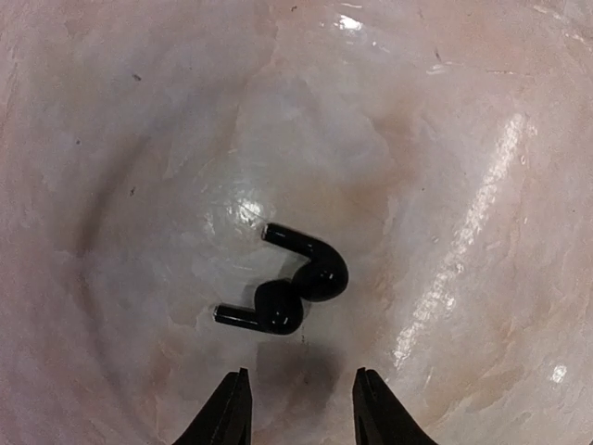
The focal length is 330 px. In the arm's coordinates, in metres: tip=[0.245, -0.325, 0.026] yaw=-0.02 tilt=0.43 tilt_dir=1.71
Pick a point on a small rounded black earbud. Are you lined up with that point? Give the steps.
Small rounded black earbud: pixel (279, 314)
Going straight down, the gripper lands at: (304, 361)
Offset right in the picture ≈ -0.007 m
Offset up in the picture ≈ 0.022 m
Picture right, in the arm's axes = (cos(yaw), sin(yaw)) = (cos(-0.02), sin(-0.02)) = (1.000, -0.020)
Picture up, in the arm's axes = (-sin(yaw), cos(yaw)) = (0.020, 1.000)
Move = offset right × picture right + offset up × picture up = -0.007 × (1.000, -0.020) + 0.022 × (0.020, 1.000) = (-0.007, 0.022) m
Target = tip + move = (0.245, -0.325) + (-0.007, 0.022) = (0.238, -0.303) m
Length of the move = √((-0.007)² + 0.022²) = 0.023 m
Lined up (within 0.02 m)? 0.023 ≥ 0.02, so no
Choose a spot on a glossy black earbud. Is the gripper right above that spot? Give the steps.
Glossy black earbud: pixel (321, 278)
Going straight down, the gripper lands at: (304, 361)
Offset right in the picture ≈ 0.006 m
Offset up in the picture ≈ 0.032 m
Picture right, in the arm's axes = (cos(yaw), sin(yaw)) = (cos(-0.02), sin(-0.02)) = (1.000, -0.020)
Picture up, in the arm's axes = (-sin(yaw), cos(yaw)) = (0.020, 1.000)
Move = offset right × picture right + offset up × picture up = 0.006 × (1.000, -0.020) + 0.032 × (0.020, 1.000) = (0.007, 0.032) m
Target = tip + move = (0.245, -0.325) + (0.007, 0.032) = (0.252, -0.293) m
Length of the move = √(0.007² + 0.032²) = 0.033 m
Lined up (within 0.02 m)? 0.033 ≥ 0.02, so no
